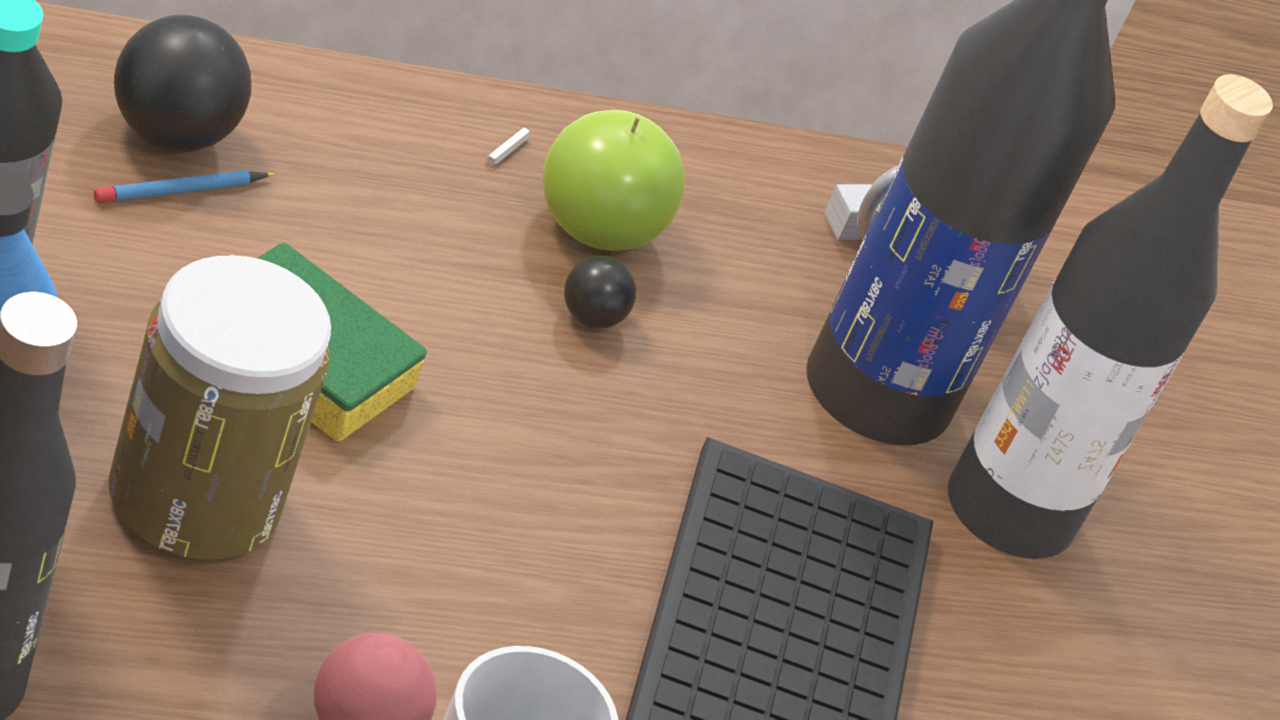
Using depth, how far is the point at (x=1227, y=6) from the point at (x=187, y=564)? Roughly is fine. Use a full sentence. The point at (x=1227, y=6) and the point at (x=187, y=564) sit about 2.3 m from each other.
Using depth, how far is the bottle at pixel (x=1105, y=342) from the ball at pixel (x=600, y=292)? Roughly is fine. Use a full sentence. The bottle at pixel (x=1105, y=342) and the ball at pixel (x=600, y=292) sit about 0.3 m from each other.
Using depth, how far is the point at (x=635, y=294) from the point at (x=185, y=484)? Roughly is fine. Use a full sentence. The point at (x=635, y=294) and the point at (x=185, y=484) sit about 0.3 m from each other.
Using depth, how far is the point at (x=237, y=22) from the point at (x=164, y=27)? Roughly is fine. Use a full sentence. The point at (x=237, y=22) and the point at (x=164, y=27) sit about 0.6 m from each other.
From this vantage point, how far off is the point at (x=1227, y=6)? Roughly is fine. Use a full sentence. The camera sees the point at (x=1227, y=6) at a depth of 3.5 m.
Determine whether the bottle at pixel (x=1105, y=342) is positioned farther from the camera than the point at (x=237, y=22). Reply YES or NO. NO
